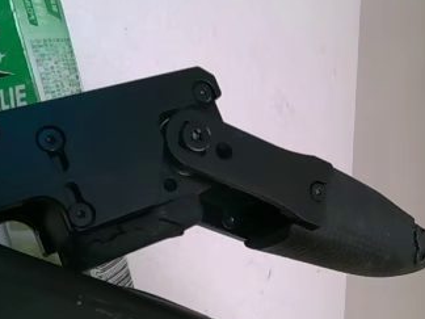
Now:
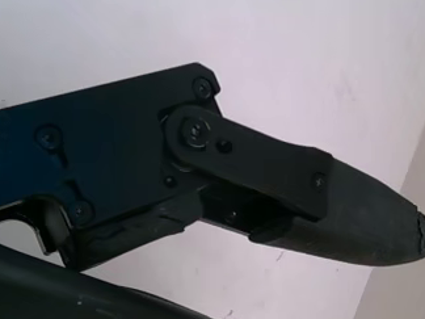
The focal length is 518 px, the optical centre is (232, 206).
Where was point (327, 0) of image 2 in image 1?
[248, 37]
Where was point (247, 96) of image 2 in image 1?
hidden
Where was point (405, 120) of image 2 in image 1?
[338, 124]
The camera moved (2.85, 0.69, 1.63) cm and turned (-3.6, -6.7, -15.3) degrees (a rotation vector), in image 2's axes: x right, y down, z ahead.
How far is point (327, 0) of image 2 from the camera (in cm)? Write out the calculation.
Same point in image 1: (248, 37)
Lens distortion: small
With the camera's turn undone = (248, 37) rotated by (3.6, 6.7, 15.3) degrees = (360, 16)
Parallax in x = 360 - 327 = 33 px
Pixels from centre = 360 - 232 = 128 px
Depth = (focal length · move right - pixels from centre · move ahead) / parallax = (518 · 2.85 - 128 · 1.63) / 33 = (1476.3 - 208.64) / 33 = 1267.66 / 33 = 38.4 cm
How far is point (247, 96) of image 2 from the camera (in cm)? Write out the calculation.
Same point in image 1: hidden, so can't triangulate
Depth ≈ 33.1 cm
